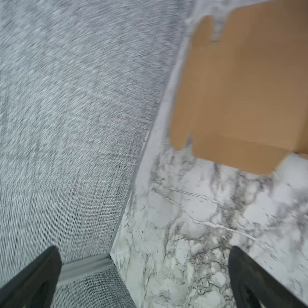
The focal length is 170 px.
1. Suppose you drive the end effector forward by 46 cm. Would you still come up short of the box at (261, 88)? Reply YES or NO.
NO
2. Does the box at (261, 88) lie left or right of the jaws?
Right
